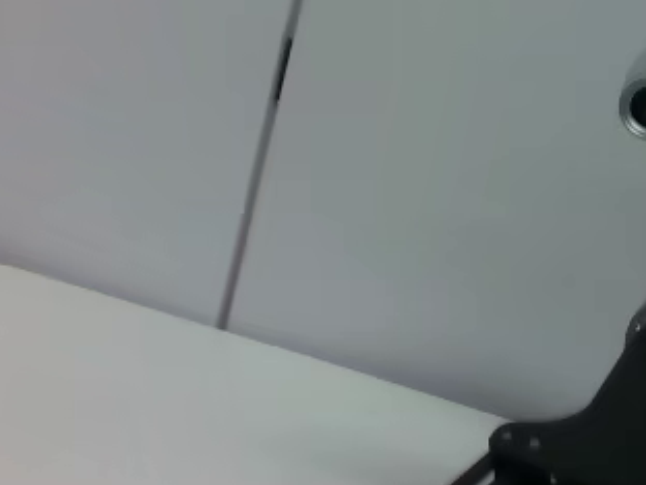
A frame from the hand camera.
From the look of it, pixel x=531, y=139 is 0.79m from the camera.
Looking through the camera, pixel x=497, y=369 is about 0.82m away.
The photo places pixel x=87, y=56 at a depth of 0.84m.
